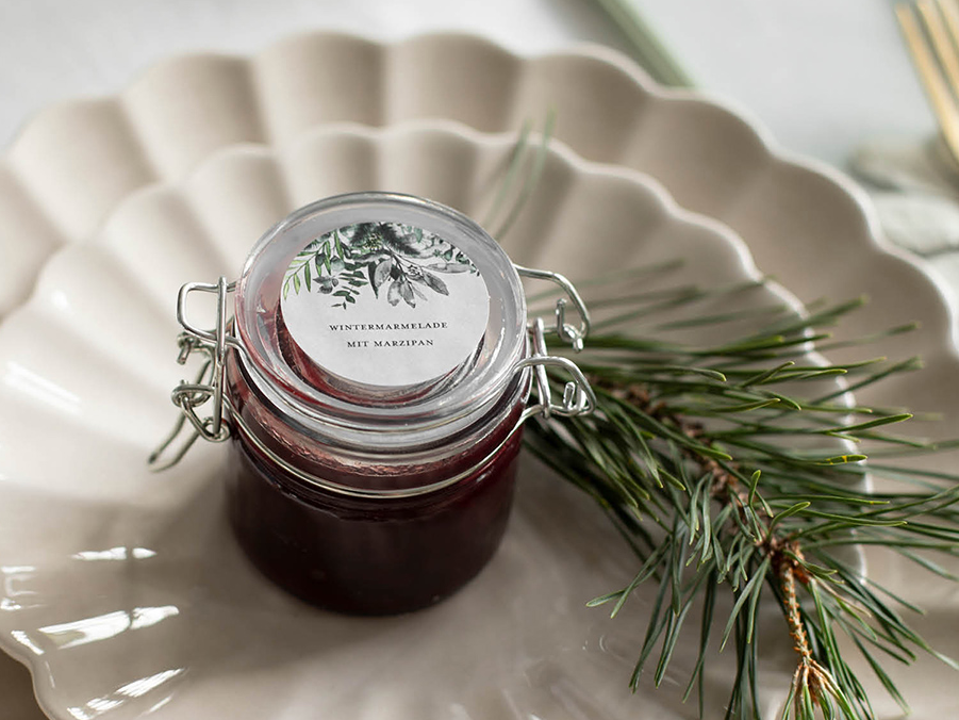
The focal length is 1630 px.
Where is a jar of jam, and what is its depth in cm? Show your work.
Position in the image: (371, 397)
Opposite edges: (344, 609), (399, 195)
Span in the image = √((399 - 344)² + (609 - 195)²) = 418 px
Actual span ≈ 8.7 cm
Distance = focal length · actual span / span in the image = 1630 · 8.7 / 418 = 33.9 cm
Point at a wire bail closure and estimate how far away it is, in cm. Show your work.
Position in the image: (229, 341)
Opposite edges: (174, 390), (581, 347)
Span in the image = √((581 - 174)² + (390 - 347)²) = 409 px
Actual span ≈ 8.9 cm
Distance = focal length · actual span / span in the image = 1630 · 8.9 / 409 = 35.5 cm
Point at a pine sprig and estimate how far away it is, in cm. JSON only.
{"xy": [764, 518], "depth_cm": 35.7}
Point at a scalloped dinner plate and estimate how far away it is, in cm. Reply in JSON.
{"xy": [275, 663], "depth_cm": 35.8}
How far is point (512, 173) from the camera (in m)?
0.415
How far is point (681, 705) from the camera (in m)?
0.346
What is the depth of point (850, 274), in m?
0.410
